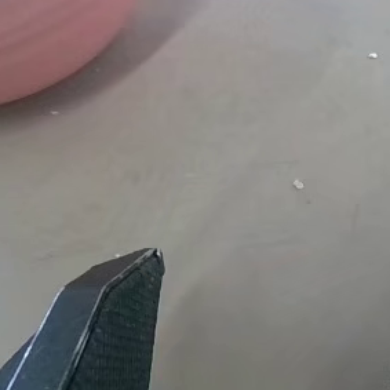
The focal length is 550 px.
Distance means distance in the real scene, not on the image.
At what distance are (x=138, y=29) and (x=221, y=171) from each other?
0.273 feet

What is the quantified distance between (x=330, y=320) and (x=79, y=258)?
0.07m

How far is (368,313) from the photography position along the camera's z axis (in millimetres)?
111

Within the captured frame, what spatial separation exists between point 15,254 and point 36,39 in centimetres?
5.9

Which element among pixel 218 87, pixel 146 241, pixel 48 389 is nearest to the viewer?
pixel 48 389

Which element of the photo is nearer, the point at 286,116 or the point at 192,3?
the point at 286,116

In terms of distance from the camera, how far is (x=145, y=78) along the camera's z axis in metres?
0.19

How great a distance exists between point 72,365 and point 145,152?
104 millimetres

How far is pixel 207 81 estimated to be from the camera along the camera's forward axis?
17.8cm

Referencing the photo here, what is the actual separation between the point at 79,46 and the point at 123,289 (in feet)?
0.35

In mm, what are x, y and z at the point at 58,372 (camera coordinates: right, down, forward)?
(-16, 20, 64)

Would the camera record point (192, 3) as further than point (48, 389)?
Yes

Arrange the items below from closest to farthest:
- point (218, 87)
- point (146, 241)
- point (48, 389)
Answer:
point (48, 389), point (146, 241), point (218, 87)

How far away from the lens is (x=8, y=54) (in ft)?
0.52

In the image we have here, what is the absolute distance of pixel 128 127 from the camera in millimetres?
173

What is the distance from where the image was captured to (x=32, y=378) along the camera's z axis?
0.209ft

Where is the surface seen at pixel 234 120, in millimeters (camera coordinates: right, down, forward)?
(12, -22, 164)

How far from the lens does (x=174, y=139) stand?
164mm

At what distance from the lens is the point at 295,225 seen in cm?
13.3

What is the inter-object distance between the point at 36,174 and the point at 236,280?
7.6 cm

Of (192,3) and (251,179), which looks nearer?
(251,179)

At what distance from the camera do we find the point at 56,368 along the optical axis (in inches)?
2.53

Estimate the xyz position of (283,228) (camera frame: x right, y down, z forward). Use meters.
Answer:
(0.022, 0.008, 0.133)
